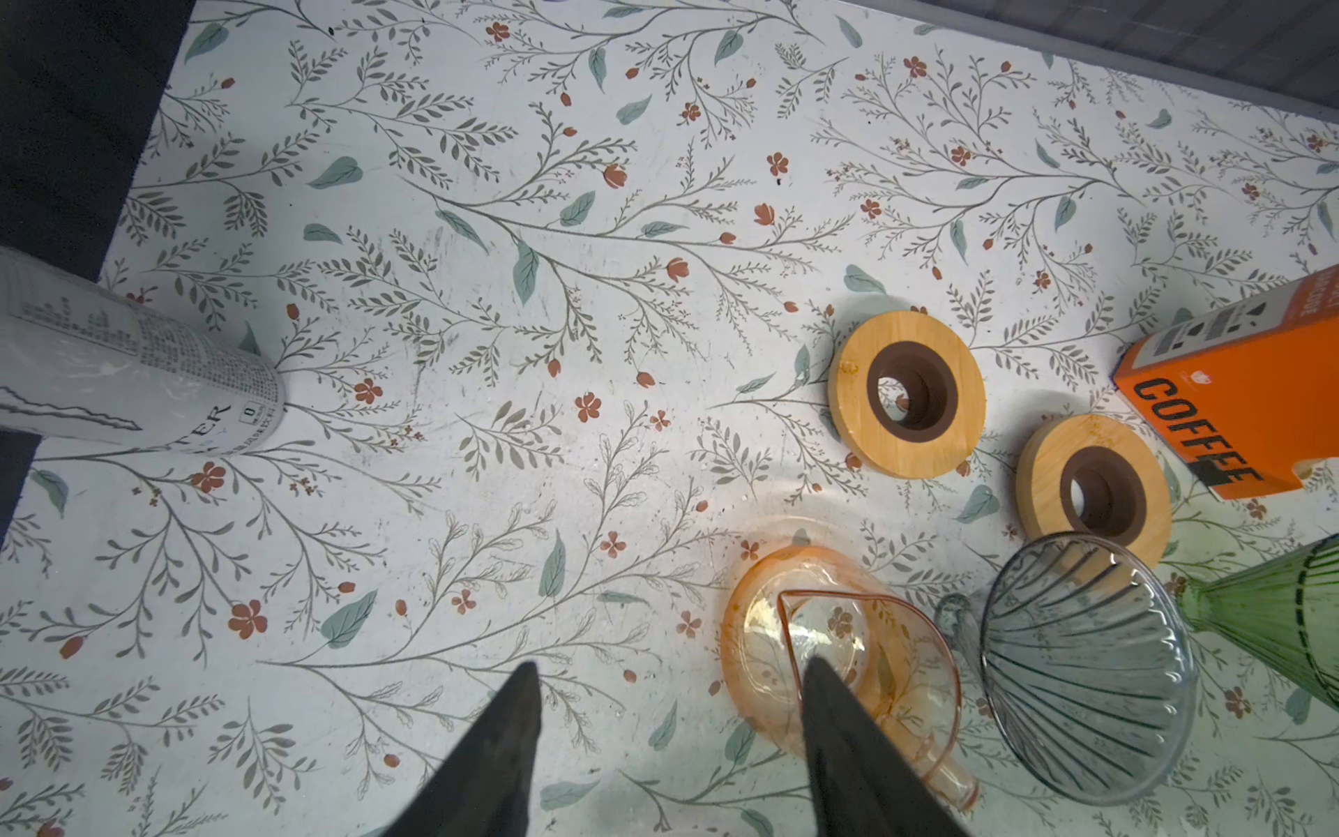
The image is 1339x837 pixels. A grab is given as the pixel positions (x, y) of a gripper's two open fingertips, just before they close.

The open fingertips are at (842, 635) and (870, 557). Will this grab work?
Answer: Yes

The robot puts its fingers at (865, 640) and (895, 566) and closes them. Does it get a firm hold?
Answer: Yes

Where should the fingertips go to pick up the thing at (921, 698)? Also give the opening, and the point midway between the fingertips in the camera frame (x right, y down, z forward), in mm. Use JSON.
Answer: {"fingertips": [[870, 566], [898, 767]], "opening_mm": 86, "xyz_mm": [105, 112, 230]}

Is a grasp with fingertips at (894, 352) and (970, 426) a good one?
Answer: No

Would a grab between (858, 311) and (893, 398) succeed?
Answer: Yes

